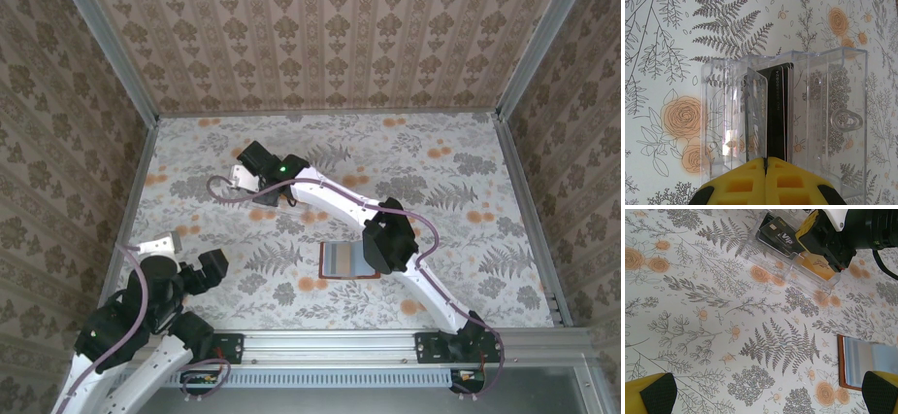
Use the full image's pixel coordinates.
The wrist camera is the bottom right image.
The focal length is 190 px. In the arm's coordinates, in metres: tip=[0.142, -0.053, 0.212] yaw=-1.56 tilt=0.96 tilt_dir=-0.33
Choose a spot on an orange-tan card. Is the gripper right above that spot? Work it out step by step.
Orange-tan card: at (820, 265)
Where the gripper would land: (703, 392)
Error right in the image ≈ 0.194 m
Error up in the image ≈ 0.236 m
Image right, in the arm's axes = (cos(yaw), sin(yaw)) = (cos(-1.56), sin(-1.56)) = (0.011, -1.000)
Image up, in the arm's axes = (-sin(yaw), cos(yaw)) = (1.000, 0.011)
Move = error right × image right + error up × image up = 0.194 × (0.011, -1.000) + 0.236 × (1.000, 0.011) = (0.238, -0.191) m
Goal = tip + move = (0.142, -0.053) + (0.238, -0.191) = (0.380, -0.244) m
Distance to move = √(0.238² + (-0.191)²) = 0.305 m
Lined up (within 0.02 m)? 0.305 ≥ 0.02, so no
